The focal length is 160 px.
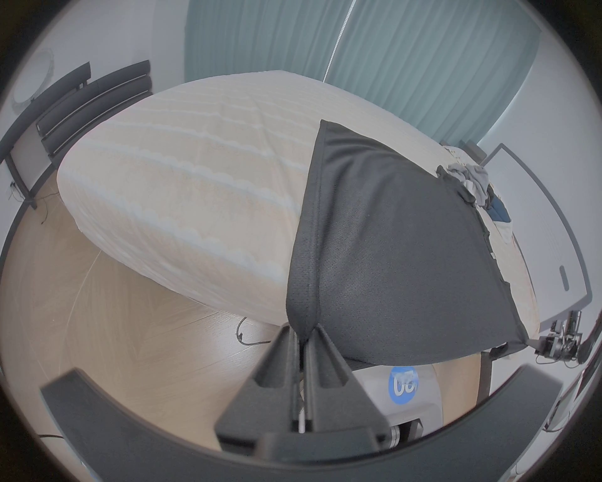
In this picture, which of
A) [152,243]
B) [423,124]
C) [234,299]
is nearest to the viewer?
[152,243]

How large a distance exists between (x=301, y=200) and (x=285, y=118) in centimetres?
25.6

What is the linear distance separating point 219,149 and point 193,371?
568mm

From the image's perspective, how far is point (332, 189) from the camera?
18.9 cm

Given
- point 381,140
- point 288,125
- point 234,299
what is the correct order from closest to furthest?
point 234,299, point 288,125, point 381,140

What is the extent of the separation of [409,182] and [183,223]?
353 millimetres

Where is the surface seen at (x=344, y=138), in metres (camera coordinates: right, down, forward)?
(0.083, -0.189, 0.264)

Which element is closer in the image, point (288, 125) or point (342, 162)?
point (342, 162)

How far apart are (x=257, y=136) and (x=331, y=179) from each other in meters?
0.149

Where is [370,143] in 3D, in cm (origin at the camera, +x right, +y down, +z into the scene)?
(14.4, -19.7, 28.5)

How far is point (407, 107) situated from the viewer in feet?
3.180

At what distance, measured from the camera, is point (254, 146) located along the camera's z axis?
8.58 inches

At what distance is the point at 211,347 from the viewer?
39.7 cm

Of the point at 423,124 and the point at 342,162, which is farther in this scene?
the point at 423,124

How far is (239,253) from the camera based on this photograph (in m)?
0.143

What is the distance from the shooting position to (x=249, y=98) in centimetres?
33.2

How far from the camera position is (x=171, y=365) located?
1.071 feet

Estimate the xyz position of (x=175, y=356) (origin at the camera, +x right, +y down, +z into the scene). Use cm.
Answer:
(-37.2, 34.3, 34.5)

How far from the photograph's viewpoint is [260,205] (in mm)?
165

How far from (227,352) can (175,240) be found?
17.21 inches

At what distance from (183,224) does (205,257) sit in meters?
0.040

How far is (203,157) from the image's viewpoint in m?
0.180

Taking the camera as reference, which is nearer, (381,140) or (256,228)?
(256,228)
